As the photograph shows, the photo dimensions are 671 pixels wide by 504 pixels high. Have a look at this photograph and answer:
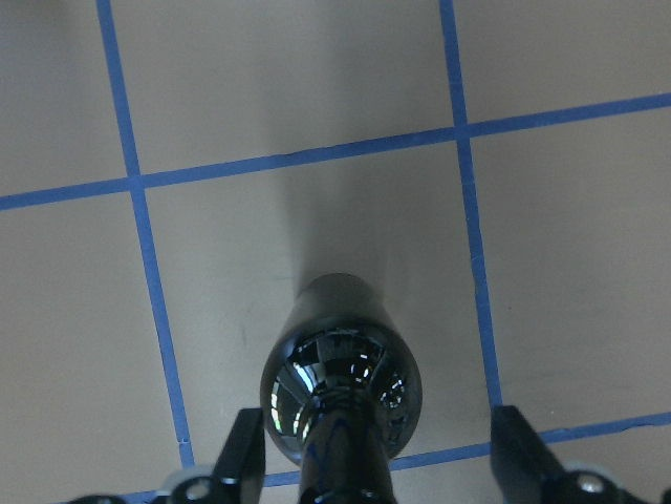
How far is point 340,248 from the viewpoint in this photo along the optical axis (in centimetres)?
36.0

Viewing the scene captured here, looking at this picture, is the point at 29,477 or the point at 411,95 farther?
the point at 29,477

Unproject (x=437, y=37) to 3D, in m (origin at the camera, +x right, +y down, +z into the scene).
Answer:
(0.070, -0.152, 0.346)

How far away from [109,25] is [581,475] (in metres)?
0.38

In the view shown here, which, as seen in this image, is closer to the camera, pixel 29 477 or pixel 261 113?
pixel 261 113

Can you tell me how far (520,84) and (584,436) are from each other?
27.2 cm

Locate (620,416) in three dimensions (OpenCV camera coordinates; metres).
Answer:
(0.217, 0.128, 0.375)

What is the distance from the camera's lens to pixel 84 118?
349 millimetres

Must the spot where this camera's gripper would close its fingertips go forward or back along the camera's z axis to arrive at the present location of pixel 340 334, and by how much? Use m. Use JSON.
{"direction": "forward", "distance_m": 0.045}

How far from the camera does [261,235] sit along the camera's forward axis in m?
0.36

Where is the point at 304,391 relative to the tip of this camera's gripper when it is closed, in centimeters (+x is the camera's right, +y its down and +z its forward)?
(-2.6, -0.3, 3.2)

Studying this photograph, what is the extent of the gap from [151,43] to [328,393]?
28.9 cm

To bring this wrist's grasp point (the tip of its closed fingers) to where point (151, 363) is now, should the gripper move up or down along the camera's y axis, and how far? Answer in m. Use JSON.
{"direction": "down", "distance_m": 0.027}

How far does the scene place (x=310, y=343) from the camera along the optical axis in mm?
204

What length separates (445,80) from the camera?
34.9cm

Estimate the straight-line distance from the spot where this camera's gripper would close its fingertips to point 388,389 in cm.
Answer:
4.1

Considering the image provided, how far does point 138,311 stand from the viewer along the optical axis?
363 mm

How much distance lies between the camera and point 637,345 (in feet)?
1.21

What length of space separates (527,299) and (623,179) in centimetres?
11.3

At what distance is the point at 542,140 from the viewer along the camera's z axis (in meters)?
0.35

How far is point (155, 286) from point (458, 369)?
0.777 feet

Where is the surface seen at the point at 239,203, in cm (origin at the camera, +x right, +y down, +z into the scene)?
(-7.4, -3.5, 35.6)

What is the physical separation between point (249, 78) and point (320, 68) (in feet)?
0.17

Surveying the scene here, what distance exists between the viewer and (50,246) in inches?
14.09
